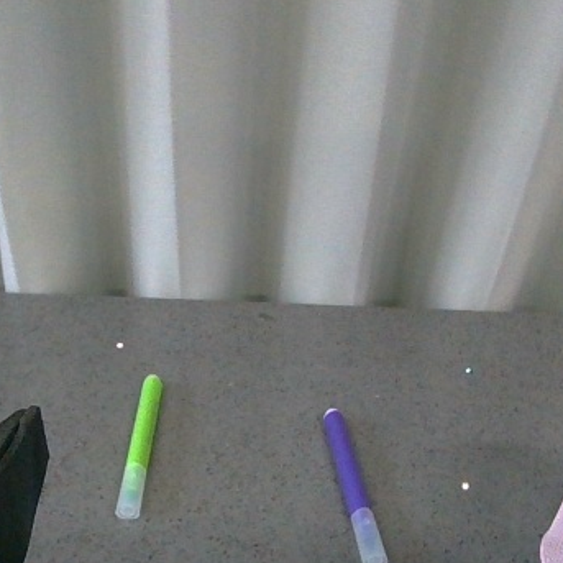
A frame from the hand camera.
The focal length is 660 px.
For alignment with the green pen, the direction of travel is left.
The along-axis distance from the fingertips to the green pen works out to 27.6 centimetres.
